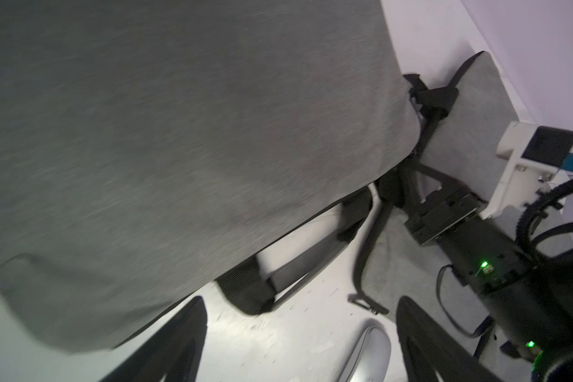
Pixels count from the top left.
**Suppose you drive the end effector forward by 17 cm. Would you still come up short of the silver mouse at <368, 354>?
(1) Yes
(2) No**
(2) No

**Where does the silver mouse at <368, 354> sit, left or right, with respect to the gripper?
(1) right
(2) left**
(1) right

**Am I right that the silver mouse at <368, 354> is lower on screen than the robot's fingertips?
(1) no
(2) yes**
(2) yes

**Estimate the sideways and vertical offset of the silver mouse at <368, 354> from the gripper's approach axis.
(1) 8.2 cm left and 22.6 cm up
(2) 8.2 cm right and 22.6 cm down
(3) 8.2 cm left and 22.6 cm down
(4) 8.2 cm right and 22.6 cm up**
(2) 8.2 cm right and 22.6 cm down

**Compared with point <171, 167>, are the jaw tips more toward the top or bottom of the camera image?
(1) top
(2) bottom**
(2) bottom

